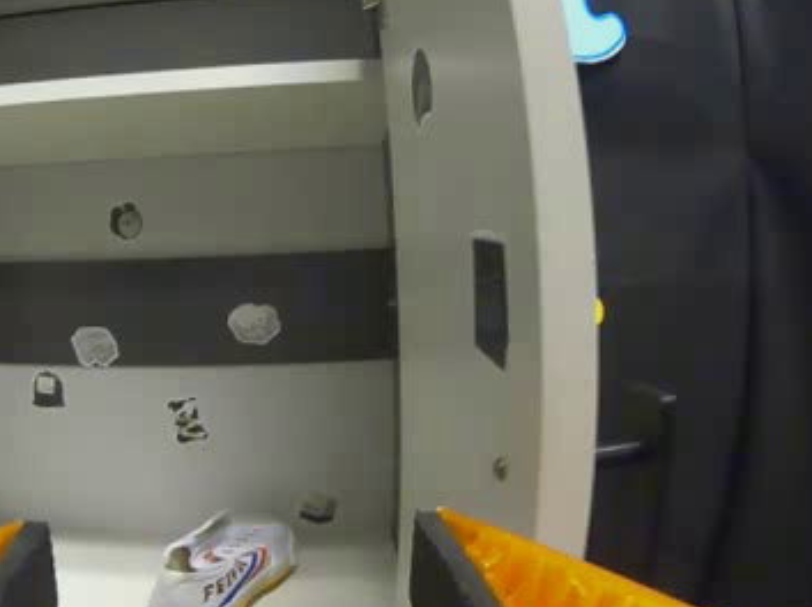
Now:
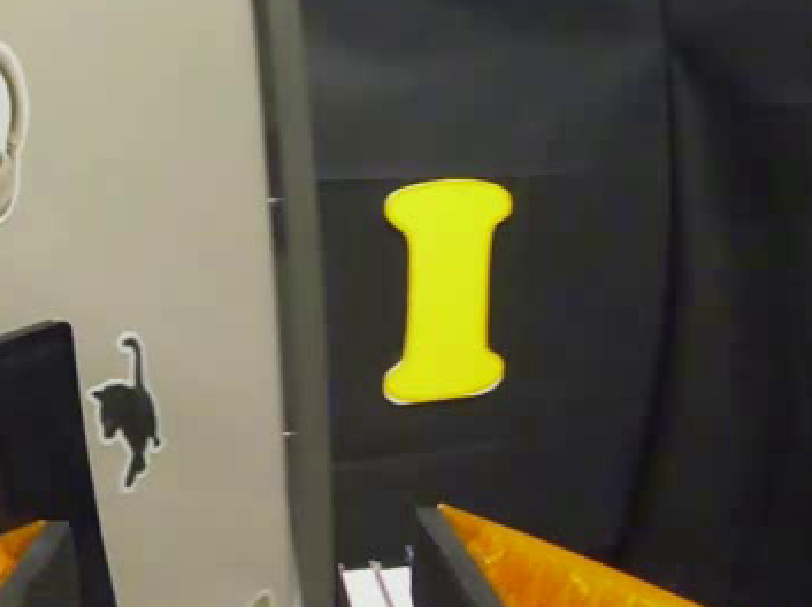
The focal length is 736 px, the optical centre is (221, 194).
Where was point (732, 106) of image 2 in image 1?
[807, 212]
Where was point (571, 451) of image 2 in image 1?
[651, 542]
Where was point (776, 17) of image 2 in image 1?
out of view
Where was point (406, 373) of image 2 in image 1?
hidden
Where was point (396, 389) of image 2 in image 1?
hidden
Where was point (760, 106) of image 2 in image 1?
out of view
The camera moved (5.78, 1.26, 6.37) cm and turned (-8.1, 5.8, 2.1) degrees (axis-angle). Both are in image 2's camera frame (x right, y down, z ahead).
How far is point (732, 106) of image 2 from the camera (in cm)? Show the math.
Same point in image 1: (807, 212)
Lens distortion: too large to triangulate
Depth ~ 76.8 cm
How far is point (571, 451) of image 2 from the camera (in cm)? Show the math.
Same point in image 1: (651, 542)
Lens distortion: too large to triangulate
Depth ~ 88.5 cm
